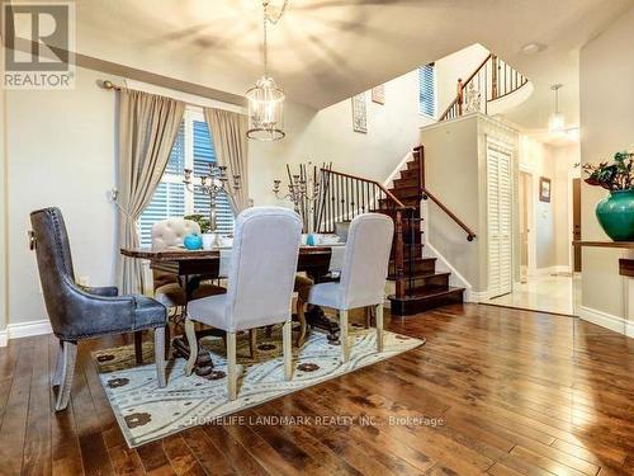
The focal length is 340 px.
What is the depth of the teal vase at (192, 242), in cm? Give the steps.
Endpoints: (183, 242), (203, 242)
Actual size: about 13.3 cm
Apparent size = 203 - 183 = 20 px
Depth = focal length * actual size / apparent size = 340 * 13.3 / 20 = 226.1 cm
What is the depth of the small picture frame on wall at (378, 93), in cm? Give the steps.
Endpoints: (382, 84), (382, 105)
Actual size: about 38.0 cm
Apparent size = 105 - 84 = 21 px
Depth = focal length * actual size / apparent size = 340 * 38.0 / 21 = 615.2 cm
